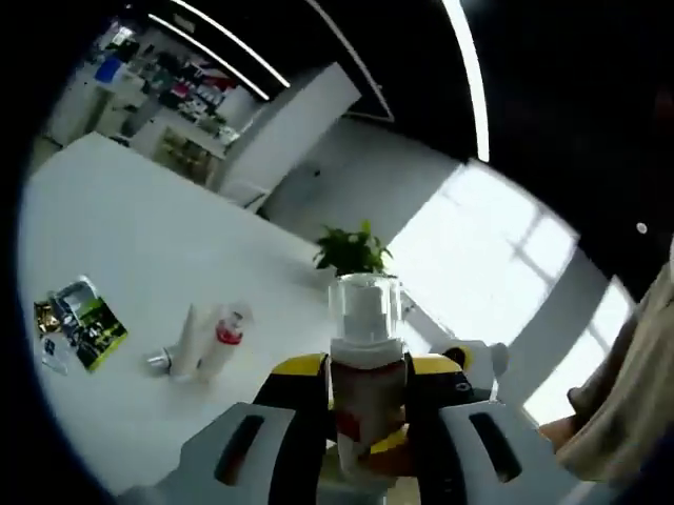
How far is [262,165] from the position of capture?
2.412m

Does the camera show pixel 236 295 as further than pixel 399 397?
Yes

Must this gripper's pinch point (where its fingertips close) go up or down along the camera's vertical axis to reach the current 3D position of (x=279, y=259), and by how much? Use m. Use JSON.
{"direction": "up", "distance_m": 0.050}

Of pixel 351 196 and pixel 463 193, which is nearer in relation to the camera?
pixel 463 193

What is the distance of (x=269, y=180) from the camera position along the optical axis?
2.614m

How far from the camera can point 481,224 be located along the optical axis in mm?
2149

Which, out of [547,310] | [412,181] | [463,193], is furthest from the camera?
[412,181]

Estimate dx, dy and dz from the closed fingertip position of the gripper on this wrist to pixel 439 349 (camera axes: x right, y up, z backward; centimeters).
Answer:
(7.7, -3.4, -6.2)

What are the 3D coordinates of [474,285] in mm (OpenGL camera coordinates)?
(1161, -266, -2040)

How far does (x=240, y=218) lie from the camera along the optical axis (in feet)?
3.211

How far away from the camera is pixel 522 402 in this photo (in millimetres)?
1418

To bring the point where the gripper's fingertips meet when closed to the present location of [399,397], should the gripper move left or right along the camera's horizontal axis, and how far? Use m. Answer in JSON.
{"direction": "right", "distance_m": 0.022}

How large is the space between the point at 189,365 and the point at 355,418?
0.919 ft

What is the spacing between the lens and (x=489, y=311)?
1.896 m

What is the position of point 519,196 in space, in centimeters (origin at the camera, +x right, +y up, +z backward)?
(182.4, 71.9, -199.2)

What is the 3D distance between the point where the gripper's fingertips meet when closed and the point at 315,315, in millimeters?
705

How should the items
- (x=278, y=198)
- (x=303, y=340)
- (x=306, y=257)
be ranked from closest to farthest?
(x=303, y=340), (x=306, y=257), (x=278, y=198)

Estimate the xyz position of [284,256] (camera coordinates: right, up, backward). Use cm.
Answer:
(-36.2, 1.5, -104.3)

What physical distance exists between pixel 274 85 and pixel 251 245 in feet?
18.306

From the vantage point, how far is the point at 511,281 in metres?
1.858

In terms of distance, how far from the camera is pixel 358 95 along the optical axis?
2.458 metres

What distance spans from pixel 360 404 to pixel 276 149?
2877 mm

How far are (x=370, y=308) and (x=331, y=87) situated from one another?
118.94 inches

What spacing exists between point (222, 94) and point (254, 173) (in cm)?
379.0

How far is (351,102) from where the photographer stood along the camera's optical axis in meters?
2.488

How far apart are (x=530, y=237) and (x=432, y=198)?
4.062 feet

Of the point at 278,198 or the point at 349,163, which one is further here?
the point at 278,198
